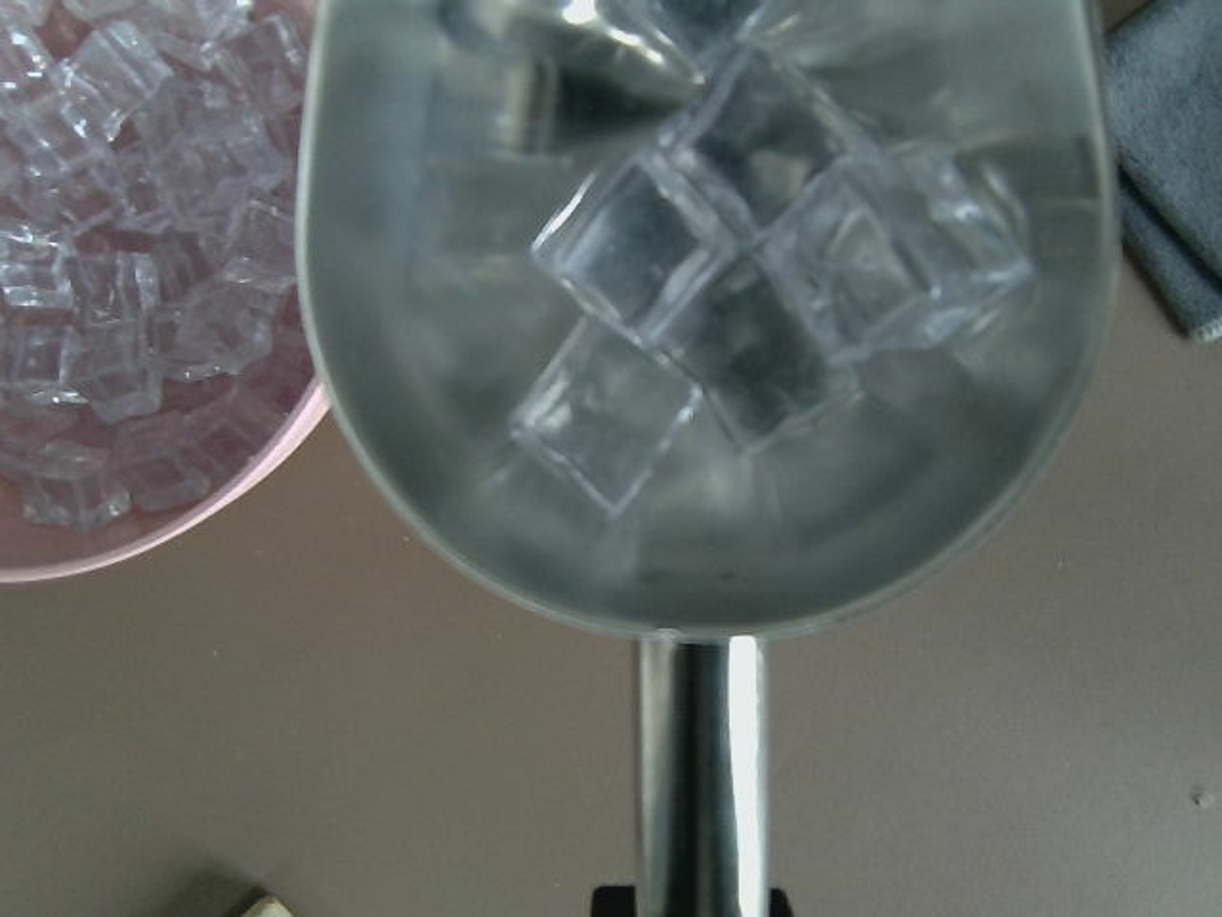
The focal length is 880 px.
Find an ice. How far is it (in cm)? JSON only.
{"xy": [604, 411], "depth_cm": 10.7}
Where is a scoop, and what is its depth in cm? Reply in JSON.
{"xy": [455, 132], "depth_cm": 10.9}
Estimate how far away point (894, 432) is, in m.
0.12
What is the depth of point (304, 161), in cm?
11.5
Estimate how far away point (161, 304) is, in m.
0.29
